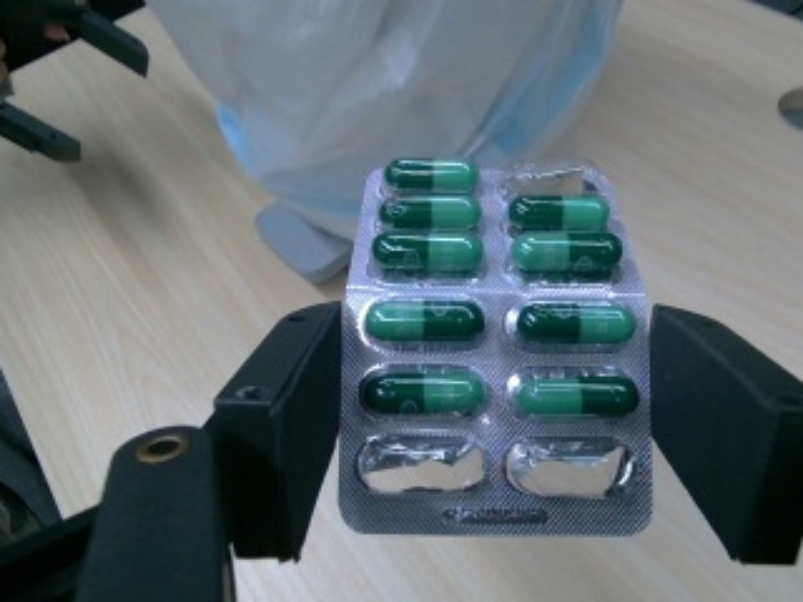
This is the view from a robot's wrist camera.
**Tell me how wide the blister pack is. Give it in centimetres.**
Around 4.8 cm

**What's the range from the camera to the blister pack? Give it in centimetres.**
Around 8.3 cm

